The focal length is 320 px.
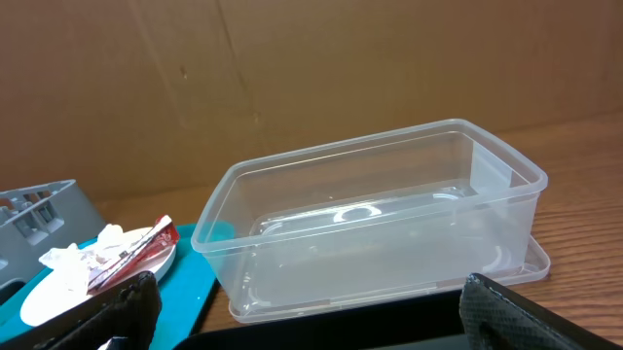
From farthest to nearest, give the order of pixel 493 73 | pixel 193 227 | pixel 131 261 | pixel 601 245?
1. pixel 493 73
2. pixel 193 227
3. pixel 131 261
4. pixel 601 245

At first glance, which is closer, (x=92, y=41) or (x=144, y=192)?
(x=92, y=41)

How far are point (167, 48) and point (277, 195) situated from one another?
0.342 meters

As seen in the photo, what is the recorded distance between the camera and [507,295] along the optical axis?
0.249 ft

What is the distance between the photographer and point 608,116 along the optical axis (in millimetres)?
548

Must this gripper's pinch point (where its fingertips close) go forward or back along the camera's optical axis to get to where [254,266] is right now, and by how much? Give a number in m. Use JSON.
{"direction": "forward", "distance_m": 0.195}

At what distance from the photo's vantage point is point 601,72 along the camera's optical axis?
0.531 meters

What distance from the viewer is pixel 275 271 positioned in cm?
29.5

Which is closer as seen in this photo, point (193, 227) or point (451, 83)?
point (193, 227)

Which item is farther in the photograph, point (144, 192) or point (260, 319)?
point (144, 192)

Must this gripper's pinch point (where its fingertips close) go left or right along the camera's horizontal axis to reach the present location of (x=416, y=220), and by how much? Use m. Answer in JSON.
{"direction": "right", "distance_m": 0.088}

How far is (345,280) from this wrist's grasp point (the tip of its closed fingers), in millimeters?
221

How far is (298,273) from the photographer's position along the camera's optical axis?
297 millimetres

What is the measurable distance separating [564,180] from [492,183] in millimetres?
155

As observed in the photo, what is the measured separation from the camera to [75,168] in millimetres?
688

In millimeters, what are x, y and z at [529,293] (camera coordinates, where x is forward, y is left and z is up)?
(281, -198, -108)

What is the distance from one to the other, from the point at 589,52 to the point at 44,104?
99.8cm

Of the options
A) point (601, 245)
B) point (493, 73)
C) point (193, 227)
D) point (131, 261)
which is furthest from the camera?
point (493, 73)

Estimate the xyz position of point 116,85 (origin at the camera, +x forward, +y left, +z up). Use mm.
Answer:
(592, 363, 168)

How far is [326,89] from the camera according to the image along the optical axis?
0.570 meters

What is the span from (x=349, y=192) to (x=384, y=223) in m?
0.201

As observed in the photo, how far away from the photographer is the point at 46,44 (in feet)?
1.859

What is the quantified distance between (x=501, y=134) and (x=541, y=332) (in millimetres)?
606

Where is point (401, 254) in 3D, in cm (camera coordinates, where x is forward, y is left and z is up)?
(28.4, -8.4, -7.3)

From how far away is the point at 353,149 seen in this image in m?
0.421

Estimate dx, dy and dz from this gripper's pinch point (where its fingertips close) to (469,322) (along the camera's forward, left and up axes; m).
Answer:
(-0.005, -0.047, -0.008)

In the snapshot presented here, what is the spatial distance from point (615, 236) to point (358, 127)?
386mm
